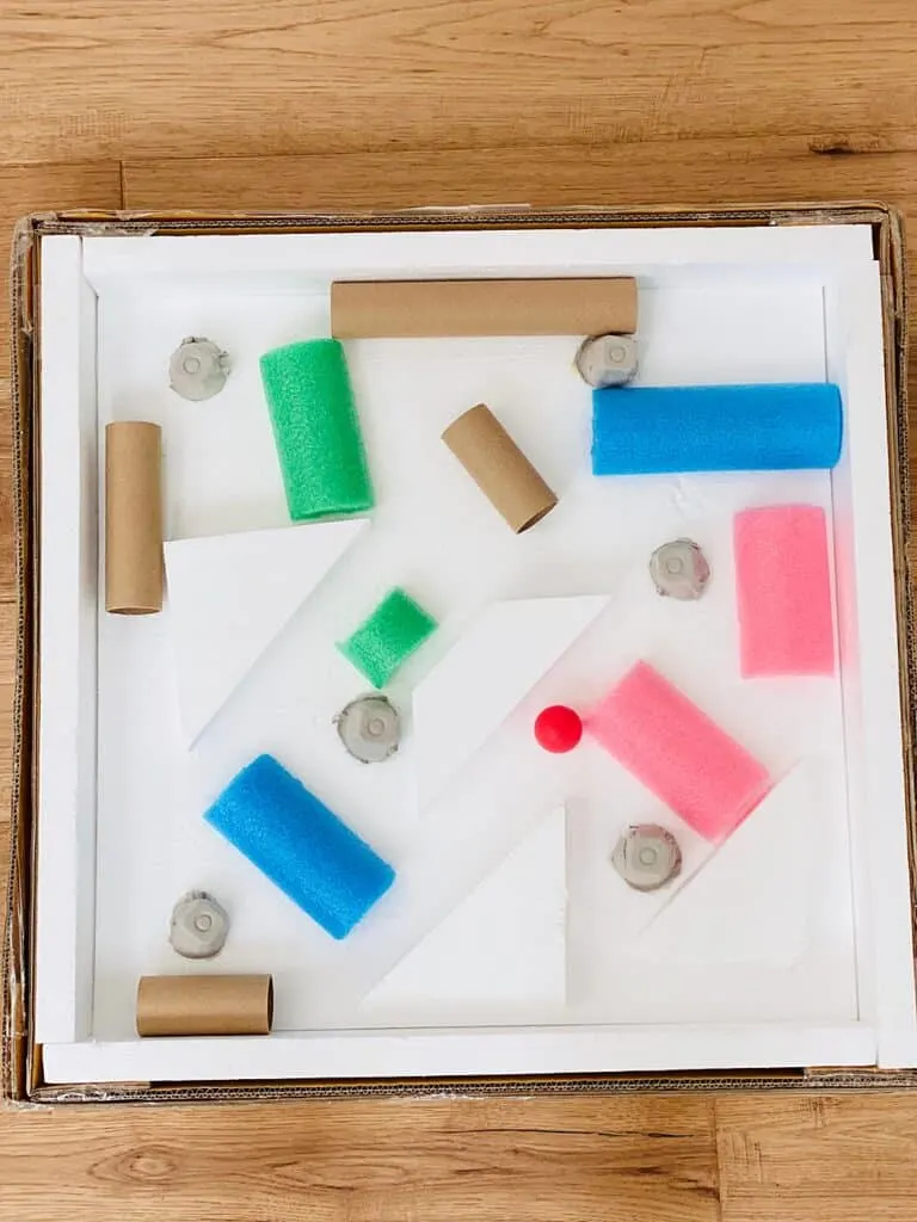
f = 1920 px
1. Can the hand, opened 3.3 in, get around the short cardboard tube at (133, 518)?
yes
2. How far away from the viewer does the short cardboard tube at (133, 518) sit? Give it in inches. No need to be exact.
Its depth is about 55 in.
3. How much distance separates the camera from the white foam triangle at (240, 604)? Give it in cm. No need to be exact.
I'd estimate 140 cm.
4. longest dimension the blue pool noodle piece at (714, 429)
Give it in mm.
That's around 183 mm.
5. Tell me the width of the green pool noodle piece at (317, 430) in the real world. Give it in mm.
63 mm or so.
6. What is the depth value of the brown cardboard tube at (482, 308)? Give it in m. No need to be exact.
That's 1.41 m.
